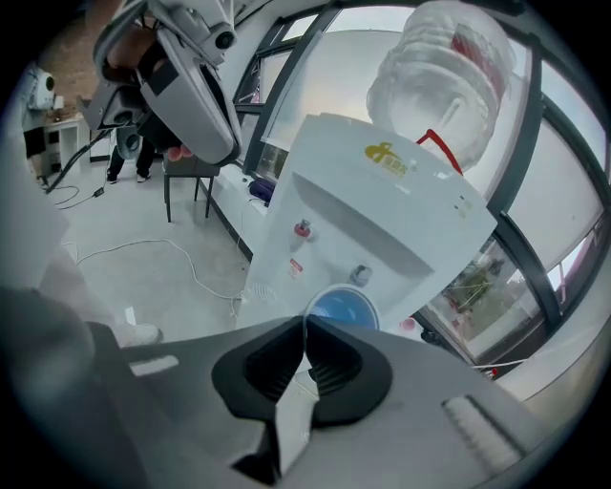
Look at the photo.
From the point at (253,264), how far is the cup seen at (344,308)?
Answer: ~11.0 inches.
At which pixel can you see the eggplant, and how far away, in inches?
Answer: The camera can't see the eggplant from here.
